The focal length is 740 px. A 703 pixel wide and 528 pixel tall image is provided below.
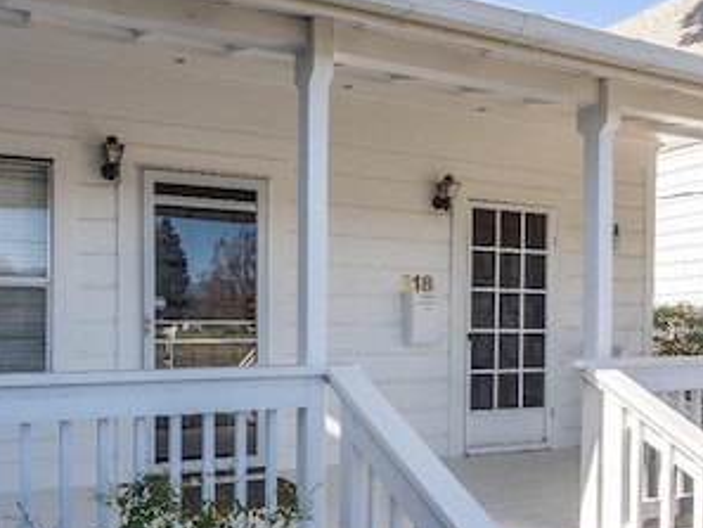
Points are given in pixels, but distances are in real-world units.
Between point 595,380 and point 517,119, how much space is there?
263 cm

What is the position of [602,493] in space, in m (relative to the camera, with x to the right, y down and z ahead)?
(1.11, 1.05, 3.50)

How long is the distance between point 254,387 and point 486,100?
121 inches

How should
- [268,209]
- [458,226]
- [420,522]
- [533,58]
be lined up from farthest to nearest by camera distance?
[458,226], [268,209], [533,58], [420,522]

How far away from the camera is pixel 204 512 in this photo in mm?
2174

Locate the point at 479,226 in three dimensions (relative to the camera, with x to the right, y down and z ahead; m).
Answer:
(0.89, -0.25, 5.71)

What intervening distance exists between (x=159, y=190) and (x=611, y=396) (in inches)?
105

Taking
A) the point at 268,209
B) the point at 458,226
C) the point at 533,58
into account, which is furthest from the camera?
the point at 458,226

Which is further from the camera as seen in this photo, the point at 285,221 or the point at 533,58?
the point at 285,221

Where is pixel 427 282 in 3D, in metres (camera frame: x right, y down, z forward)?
(0.50, 0.15, 5.37)

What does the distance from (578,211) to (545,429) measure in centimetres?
169

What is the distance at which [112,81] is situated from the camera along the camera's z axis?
4.23 metres

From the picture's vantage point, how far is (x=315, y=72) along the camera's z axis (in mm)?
3040

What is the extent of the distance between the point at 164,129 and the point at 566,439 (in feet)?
12.7

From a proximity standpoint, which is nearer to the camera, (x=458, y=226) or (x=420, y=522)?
(x=420, y=522)

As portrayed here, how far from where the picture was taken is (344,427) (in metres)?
2.72

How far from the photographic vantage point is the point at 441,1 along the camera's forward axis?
314 cm

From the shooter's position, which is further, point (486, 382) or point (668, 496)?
point (486, 382)

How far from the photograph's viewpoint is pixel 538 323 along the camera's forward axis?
19.5 ft

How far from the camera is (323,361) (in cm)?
288

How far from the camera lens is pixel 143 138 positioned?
4.31 m

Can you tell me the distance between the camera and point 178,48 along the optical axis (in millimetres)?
3922

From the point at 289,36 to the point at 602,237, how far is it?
6.34 feet
